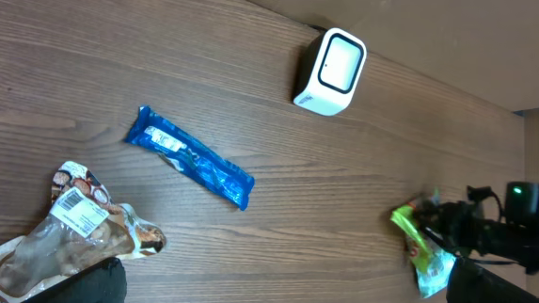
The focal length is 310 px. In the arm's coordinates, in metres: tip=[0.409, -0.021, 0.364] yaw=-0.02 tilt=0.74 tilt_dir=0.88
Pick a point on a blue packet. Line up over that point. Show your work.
Blue packet: at (153, 134)
Going straight down, the gripper lands at: (146, 214)
Error right in the image ≈ -0.001 m
Error up in the image ≈ 0.106 m
Image right, in the arm's axes = (cos(yaw), sin(yaw)) = (cos(-0.02), sin(-0.02)) = (1.000, -0.020)
Image up, in the arm's axes = (-sin(yaw), cos(yaw)) = (0.020, 1.000)
Move = error right · image right + error up · image up = -0.001 · (1.000, -0.020) + 0.106 · (0.020, 1.000) = (0.001, 0.106) m
Goal = tip + move = (0.409, -0.021) + (0.001, 0.106) = (0.410, 0.085) m
Length of the move = √(0.001² + 0.106²) = 0.106 m
Lined up before the move (within 0.02 m)? 0.106 ≥ 0.02, so no
